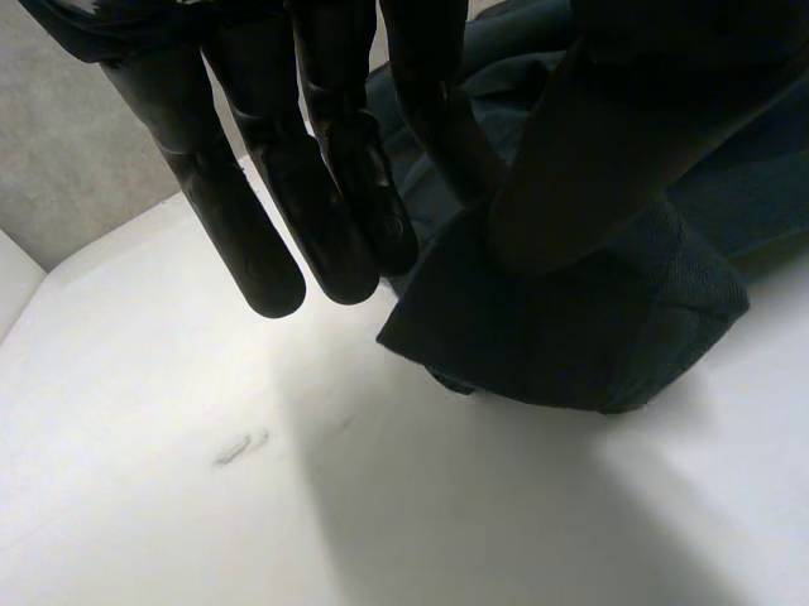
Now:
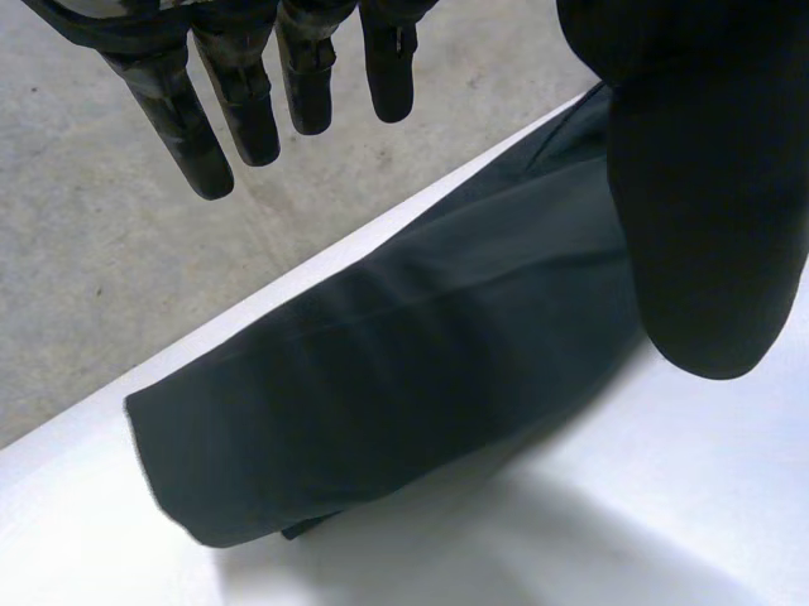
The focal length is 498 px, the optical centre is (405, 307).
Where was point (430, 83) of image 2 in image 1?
out of view
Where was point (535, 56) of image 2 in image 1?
out of view
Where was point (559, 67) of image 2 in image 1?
out of view
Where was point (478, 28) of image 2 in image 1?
out of view
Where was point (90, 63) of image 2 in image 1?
out of view
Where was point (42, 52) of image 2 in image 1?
out of view
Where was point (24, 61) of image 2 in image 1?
out of view
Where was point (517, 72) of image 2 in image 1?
out of view
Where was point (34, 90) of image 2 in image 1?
out of view
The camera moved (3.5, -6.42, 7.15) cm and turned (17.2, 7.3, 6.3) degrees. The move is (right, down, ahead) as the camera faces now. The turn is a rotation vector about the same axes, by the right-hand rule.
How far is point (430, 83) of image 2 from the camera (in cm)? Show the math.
In image 1: out of view, so can't triangulate
Depth by eye ≈ 75.8 cm
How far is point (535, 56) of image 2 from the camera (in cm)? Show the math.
In image 1: out of view, so can't triangulate
Depth by eye ≈ 84.4 cm
